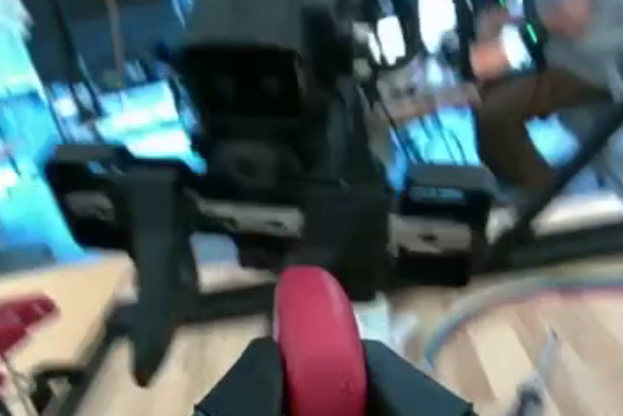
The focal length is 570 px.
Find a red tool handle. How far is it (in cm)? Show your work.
Pixel: (319, 356)
Endpoints: (284, 363), (362, 352)
Size in the image = √((362 − 284)² + (363 − 352)²) = 79 px
True size ≈ 1.3 cm
Distance = focal length × true size ÷ size in the image = 570 × 1.3 ÷ 79 = 9.4 cm
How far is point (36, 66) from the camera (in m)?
3.83
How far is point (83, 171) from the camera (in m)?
0.23
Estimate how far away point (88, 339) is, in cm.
82.2
